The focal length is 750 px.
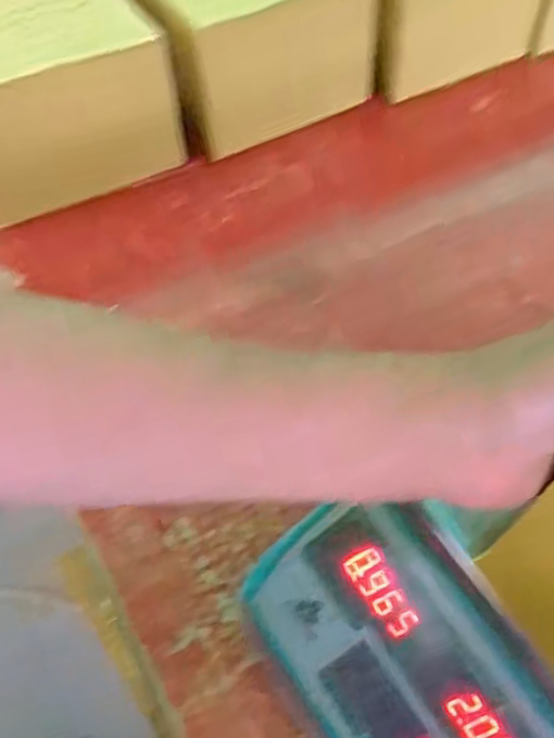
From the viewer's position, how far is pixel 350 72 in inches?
26.55

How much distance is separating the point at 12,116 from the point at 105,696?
1.066m

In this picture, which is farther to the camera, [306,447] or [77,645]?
[77,645]

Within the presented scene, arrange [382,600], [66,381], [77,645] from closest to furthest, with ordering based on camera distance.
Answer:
1. [66,381]
2. [382,600]
3. [77,645]

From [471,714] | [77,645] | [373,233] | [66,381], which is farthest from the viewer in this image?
[77,645]

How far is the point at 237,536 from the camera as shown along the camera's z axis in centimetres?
45.8

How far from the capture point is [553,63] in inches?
30.71

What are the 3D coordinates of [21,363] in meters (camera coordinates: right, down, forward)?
(-0.092, -0.001, 0.273)

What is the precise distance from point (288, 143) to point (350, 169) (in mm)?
59

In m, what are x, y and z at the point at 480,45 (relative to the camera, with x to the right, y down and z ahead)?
(0.185, -0.289, 0.729)

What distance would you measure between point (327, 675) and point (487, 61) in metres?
0.610

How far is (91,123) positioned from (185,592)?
0.377m

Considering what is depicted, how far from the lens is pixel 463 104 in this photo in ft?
2.401

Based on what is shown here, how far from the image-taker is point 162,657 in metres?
0.413

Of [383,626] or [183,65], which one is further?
[183,65]

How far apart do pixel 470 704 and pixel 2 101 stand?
0.494 meters

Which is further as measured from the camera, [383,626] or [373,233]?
[373,233]

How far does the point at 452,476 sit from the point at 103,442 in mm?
131

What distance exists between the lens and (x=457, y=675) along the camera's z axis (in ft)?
1.137

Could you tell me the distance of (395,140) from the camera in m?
0.689

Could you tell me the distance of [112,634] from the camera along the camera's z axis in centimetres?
93.1

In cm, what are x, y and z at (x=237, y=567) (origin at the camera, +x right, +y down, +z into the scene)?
(-2.4, 12.3, 44.5)

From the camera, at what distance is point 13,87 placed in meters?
0.540
